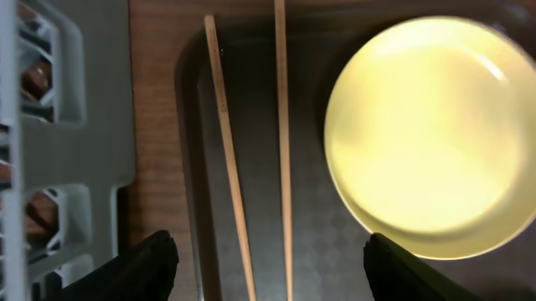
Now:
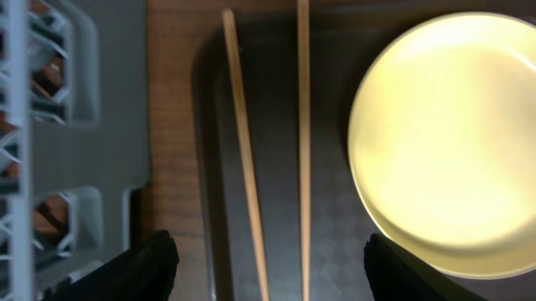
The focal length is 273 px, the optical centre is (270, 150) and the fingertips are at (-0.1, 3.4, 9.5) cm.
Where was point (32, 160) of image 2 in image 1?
[23, 157]
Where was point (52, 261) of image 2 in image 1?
[41, 258]
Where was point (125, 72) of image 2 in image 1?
[110, 74]
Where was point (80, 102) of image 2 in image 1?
[67, 103]
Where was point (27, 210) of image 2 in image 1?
[19, 206]
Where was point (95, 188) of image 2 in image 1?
[83, 185]
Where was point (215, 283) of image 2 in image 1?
[202, 275]
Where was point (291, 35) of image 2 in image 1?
[270, 38]
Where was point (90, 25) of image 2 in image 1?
[75, 30]
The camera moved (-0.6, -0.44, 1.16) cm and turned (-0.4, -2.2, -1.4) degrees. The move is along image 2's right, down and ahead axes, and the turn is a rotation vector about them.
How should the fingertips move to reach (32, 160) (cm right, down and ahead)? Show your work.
Match in image 1: (23, 157)
Lens distortion: small
Without the rotation = (23, 157) rotated by (0.4, 2.2, 1.4) degrees = (41, 149)
Parallax in y = 149 - 160 = -11 px
Pixels from centre = 149 - 150 = -1 px
Depth = (focal length * move down - pixels from centre * move ahead) / parallax = (273 * (-0.44) - (-1) * 1.16) / (-11) = (-120.12 - (-1.16)) / (-11) = -118.96 / (-11) = 10.8 cm
Right of the camera ≈ -9.6 cm
Down from the camera ≈ 0.4 cm
Offset = (right, down, depth) - fingertips = (-9.6, 0.4, 10.8) - (-0.1, 3.4, 9.5) = (-9.5, -3.0, 1.3) cm
Between the fingers? no
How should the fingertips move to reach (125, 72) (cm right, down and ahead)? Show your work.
Match in image 1: (110, 74)
Lens distortion: small
Without the rotation = (110, 74) rotated by (0.4, 2.2, 1.4) degrees = (125, 70)
Parallax in y = 70 - 72 = -2 px, too small to triangulate
Estimated depth ≈ 18.5 cm
Right of the camera = (x - centre x) * depth / focal length = (125 - 270) * 18.5 / 273 = -9.8 cm
Down from the camera = (y - centre y) * depth / focal length = (72 - 150) * 18.5 / 273 = -5.3 cm
Offset = (right, down, depth) - fingertips = (-9.8, -5.3, 18.5) - (-0.1, 3.4, 9.5) = (-9.7, -8.7, 9.0) cm
Between the fingers? no
